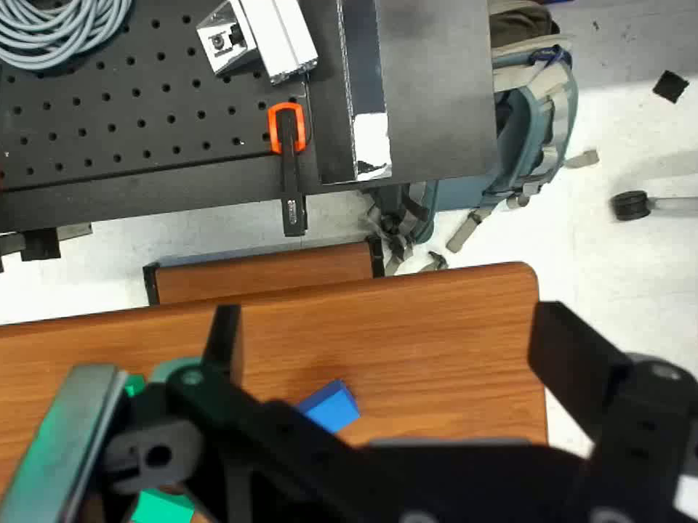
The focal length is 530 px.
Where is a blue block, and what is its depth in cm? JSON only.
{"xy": [330, 407], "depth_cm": 44.9}
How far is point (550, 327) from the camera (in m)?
0.149
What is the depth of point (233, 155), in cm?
44.1
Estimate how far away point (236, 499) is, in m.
0.097
